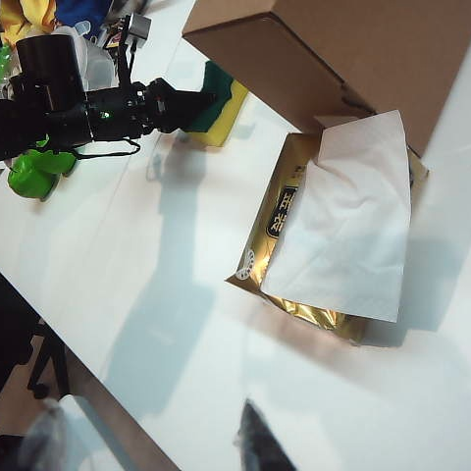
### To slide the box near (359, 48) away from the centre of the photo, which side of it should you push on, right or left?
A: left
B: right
A: left

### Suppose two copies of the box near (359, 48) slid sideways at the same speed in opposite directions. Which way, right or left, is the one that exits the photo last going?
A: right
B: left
B: left

